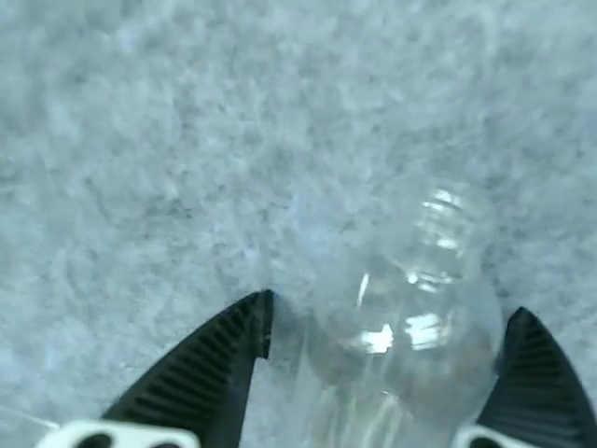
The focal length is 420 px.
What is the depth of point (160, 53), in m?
0.085
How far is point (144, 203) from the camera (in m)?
0.102
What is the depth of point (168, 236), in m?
0.106
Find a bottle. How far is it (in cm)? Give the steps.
Location: (405, 330)
Edge pixels: (314, 304), (501, 337)
Span in the image = √((501 - 314)² + (337 - 304)²) = 190 px
Real span ≈ 4.9 cm
Distance from the camera = focal length × real span / span in the image = 420 × 4.9 / 190 = 10.8 cm
